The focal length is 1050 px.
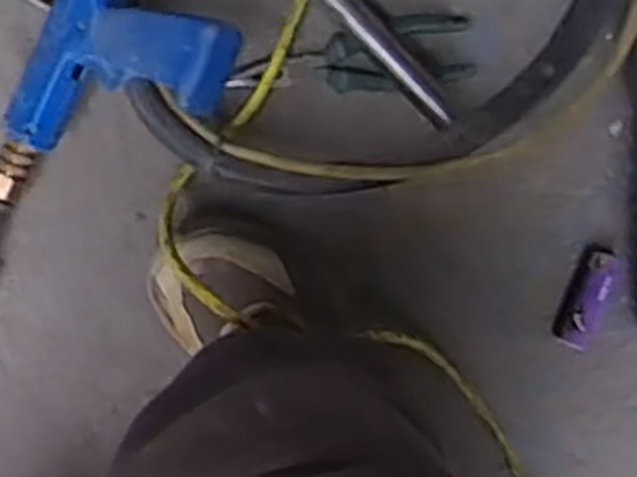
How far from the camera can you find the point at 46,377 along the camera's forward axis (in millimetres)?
780

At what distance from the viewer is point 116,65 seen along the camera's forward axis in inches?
26.56

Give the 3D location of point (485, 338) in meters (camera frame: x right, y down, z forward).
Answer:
(0.129, 0.077, 0.829)

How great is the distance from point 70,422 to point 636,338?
1.452 ft

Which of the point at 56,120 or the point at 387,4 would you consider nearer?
the point at 56,120

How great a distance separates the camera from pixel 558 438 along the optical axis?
848 millimetres

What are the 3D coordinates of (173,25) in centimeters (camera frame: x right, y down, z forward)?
(-9.1, -13.3, 64.6)

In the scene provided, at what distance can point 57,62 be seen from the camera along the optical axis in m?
0.69

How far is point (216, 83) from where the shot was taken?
0.65 metres

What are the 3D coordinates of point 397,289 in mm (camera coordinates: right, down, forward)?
(59, 38, 801)

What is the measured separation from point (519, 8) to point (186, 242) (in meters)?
0.30

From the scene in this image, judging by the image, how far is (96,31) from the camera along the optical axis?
679 millimetres

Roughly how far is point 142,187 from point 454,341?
26.7 centimetres

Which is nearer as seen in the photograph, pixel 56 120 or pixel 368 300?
pixel 56 120

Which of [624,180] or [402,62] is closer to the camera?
[402,62]

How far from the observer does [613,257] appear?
2.686ft

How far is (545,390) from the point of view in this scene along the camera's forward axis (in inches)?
33.23

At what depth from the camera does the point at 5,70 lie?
73.5cm

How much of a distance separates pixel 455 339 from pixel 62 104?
347mm

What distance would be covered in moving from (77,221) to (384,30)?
0.26 metres

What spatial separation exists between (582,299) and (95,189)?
0.39 metres
